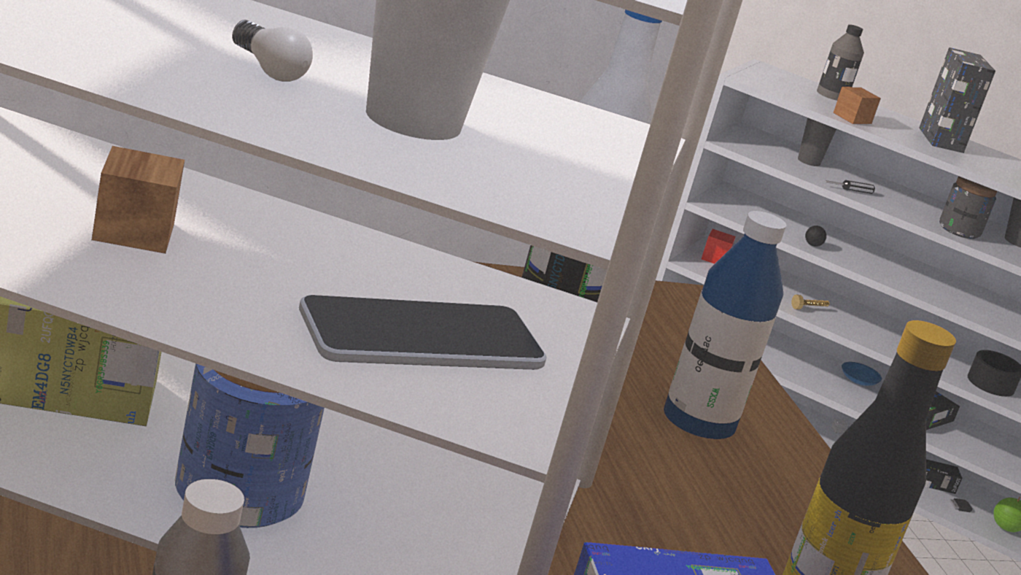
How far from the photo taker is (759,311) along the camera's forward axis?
1.193m

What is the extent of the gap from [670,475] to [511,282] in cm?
20.9

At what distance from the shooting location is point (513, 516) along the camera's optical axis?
1062 millimetres

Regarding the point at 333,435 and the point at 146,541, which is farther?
the point at 333,435

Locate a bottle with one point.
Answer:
(728,333)

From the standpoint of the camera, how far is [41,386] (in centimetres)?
103.1

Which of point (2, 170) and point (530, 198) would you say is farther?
point (2, 170)

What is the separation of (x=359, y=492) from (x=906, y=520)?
0.351 m

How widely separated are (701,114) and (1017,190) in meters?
1.934

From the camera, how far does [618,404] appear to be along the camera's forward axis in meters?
1.254

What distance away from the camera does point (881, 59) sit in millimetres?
3613

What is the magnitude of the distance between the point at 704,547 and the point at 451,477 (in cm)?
18.2

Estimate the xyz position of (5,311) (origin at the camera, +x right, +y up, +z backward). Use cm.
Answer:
(-32.2, -1.6, -100.5)

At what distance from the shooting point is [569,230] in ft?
2.725

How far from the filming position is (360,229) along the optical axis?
1095mm

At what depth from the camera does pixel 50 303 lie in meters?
0.899

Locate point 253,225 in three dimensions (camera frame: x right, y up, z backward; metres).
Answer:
(-0.173, 0.042, -1.059)

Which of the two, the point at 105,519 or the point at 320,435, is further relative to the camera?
the point at 320,435
